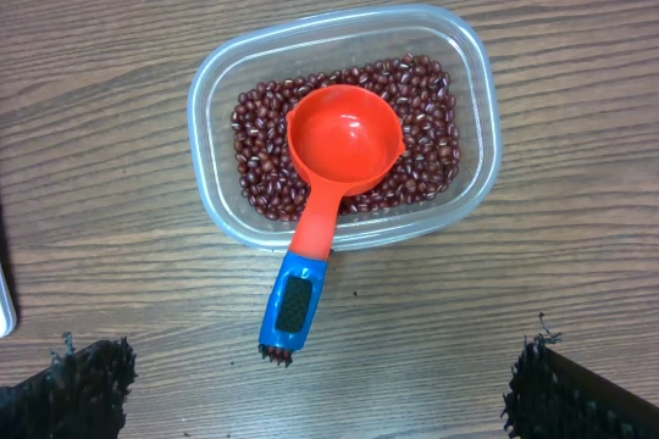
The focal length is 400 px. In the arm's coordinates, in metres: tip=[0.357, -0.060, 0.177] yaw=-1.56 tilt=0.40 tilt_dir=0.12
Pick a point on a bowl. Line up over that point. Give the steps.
Bowl: at (322, 43)
Going straight down, the gripper lands at: (339, 258)
Error right in the image ≈ -0.009 m
Error up in the image ≈ 0.125 m
Image right, in the arm's axes = (cos(yaw), sin(yaw)) = (cos(-1.56), sin(-1.56)) = (0.011, -1.000)
Image up, in the arm's axes = (-sin(yaw), cos(yaw)) = (1.000, 0.011)
Move = error right × image right + error up × image up = -0.009 × (0.011, -1.000) + 0.125 × (1.000, 0.011) = (0.125, 0.010) m
New position = tip + move = (0.357, -0.060) + (0.125, 0.010) = (0.482, -0.050) m
Length of the move = √(0.125² + 0.010²) = 0.125 m
Lined up before moving (within 0.02 m)? 0.125 ≥ 0.02, so no
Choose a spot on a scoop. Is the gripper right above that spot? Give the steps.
Scoop: at (344, 132)
Going straight down, the gripper lands at: (339, 258)
Error right in the image ≈ 0.003 m
Error up in the image ≈ 0.082 m
Image right, in the arm's axes = (cos(yaw), sin(yaw)) = (cos(-1.56), sin(-1.56)) = (0.011, -1.000)
Image up, in the arm's axes = (-sin(yaw), cos(yaw)) = (1.000, 0.011)
Move = error right × image right + error up × image up = 0.003 × (0.011, -1.000) + 0.082 × (1.000, 0.011) = (0.082, -0.002) m
New position = tip + move = (0.357, -0.060) + (0.082, -0.002) = (0.439, -0.062) m
Length of the move = √(0.082² + (-0.002)²) = 0.082 m
Lined up (within 0.02 m)? 0.082 ≥ 0.02, so no
